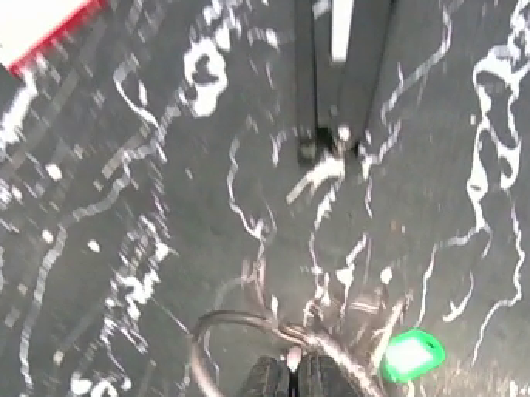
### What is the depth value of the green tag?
11.8 in

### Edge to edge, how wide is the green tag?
1.2 in

